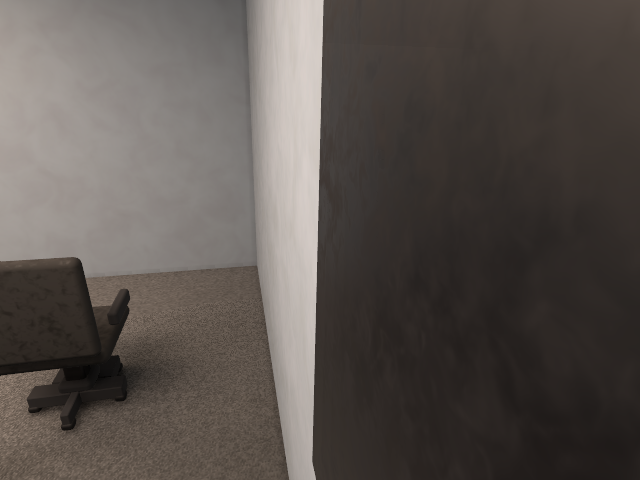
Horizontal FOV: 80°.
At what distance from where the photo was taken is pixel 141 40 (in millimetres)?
3326

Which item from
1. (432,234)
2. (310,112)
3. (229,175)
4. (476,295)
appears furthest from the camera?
(229,175)

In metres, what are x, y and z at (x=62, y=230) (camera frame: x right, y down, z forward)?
(-2.543, -0.094, 3.783)

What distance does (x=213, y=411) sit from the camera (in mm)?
2446

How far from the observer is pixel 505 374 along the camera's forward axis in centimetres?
18.1

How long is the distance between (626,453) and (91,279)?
4596 millimetres

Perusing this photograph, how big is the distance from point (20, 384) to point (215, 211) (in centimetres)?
213.7

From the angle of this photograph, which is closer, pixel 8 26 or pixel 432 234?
pixel 432 234

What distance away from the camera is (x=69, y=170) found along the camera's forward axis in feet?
11.79

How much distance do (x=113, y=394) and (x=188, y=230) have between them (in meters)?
1.93

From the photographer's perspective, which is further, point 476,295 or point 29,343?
point 29,343

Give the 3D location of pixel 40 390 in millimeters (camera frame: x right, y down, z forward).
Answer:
(-1763, 949, 2415)

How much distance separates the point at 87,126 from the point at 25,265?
211.9 cm

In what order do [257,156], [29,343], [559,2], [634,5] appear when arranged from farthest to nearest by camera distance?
[257,156] → [29,343] → [559,2] → [634,5]

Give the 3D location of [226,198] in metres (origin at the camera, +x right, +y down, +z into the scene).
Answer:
(-0.979, -0.434, 4.009)

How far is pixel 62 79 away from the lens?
331.2cm

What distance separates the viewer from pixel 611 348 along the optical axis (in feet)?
0.42

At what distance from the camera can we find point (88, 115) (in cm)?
345.6

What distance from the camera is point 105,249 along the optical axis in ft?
12.94

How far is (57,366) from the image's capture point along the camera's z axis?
2.12m

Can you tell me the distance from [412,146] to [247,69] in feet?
12.27

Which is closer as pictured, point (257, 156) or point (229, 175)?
point (257, 156)

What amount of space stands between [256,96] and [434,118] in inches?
109.37
